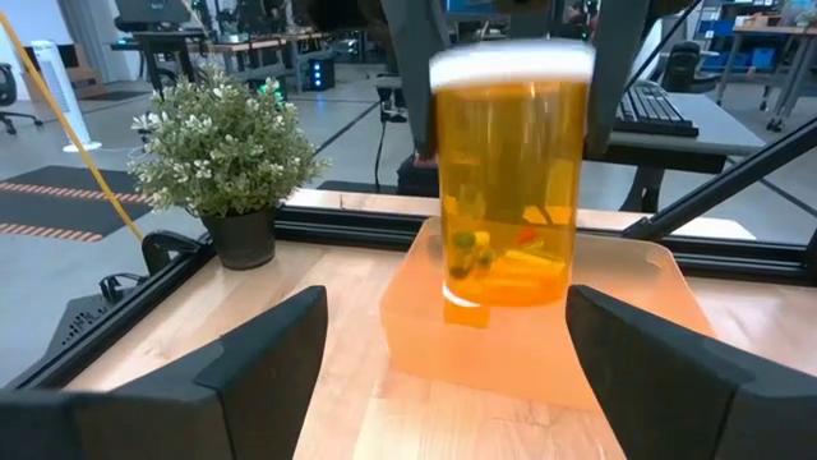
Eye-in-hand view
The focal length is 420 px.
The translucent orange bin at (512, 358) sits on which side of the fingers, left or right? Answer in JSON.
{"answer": "right"}
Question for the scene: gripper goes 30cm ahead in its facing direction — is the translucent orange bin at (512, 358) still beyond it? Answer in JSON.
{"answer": false}
